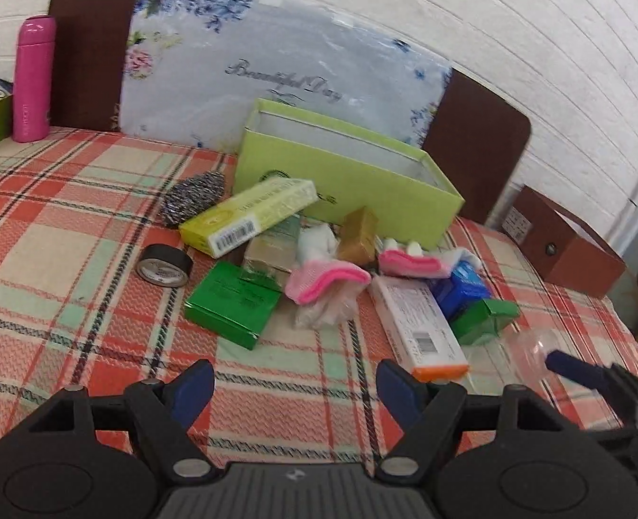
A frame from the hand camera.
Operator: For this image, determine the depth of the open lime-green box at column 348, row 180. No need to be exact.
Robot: approximately 16 inches
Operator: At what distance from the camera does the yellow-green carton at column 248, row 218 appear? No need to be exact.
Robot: approximately 11 inches
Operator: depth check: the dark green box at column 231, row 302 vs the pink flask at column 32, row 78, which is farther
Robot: the pink flask
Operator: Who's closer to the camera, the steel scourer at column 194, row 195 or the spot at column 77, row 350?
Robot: the spot at column 77, row 350
